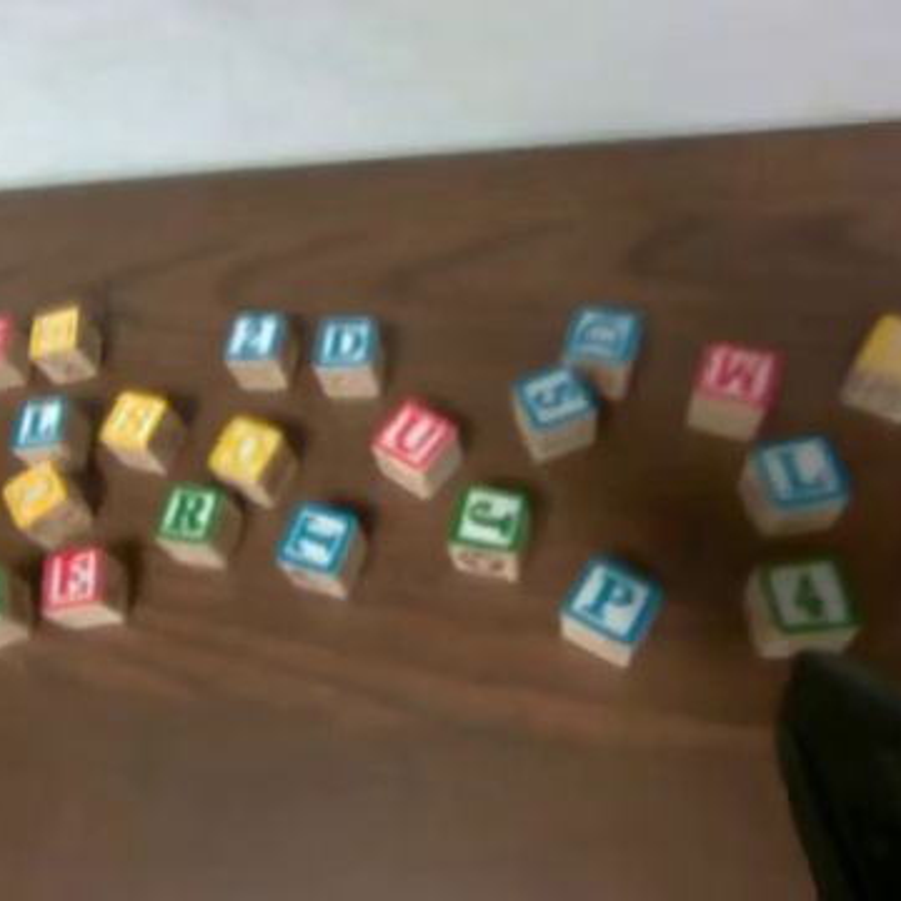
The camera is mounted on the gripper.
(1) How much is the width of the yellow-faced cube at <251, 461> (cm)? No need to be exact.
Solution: 4 cm
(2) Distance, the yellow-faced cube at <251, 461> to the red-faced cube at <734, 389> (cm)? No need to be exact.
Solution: 23 cm
